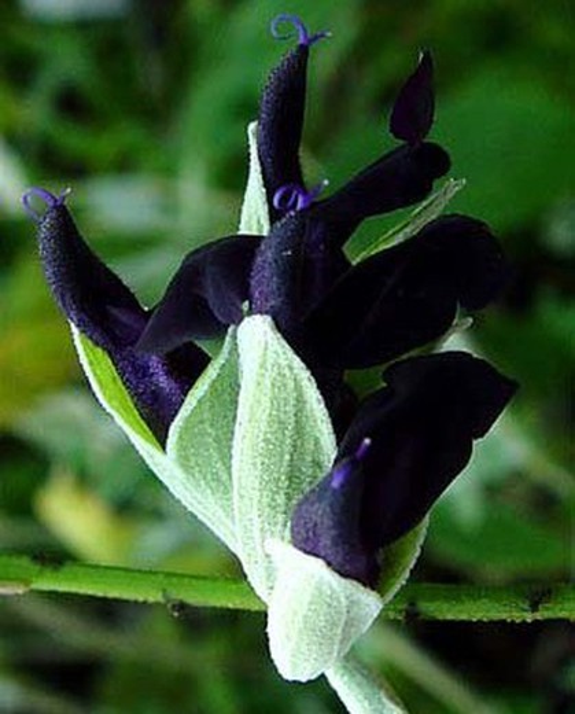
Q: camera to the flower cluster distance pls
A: About 129 mm
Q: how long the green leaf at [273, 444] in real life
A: About 14 mm
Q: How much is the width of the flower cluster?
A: About 25 mm
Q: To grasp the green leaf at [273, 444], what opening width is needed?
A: About 5 mm
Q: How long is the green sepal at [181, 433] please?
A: About 14 mm
